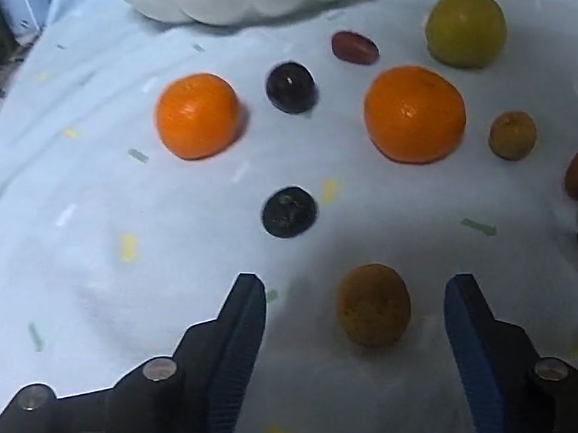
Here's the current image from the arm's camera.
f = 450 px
would the small brown round fruit be more than 1 cm across
Reply YES or NO. YES
What's the distance from my viewpoint to the small brown round fruit? I need it in cm. A rough figure will do. approximately 14 cm
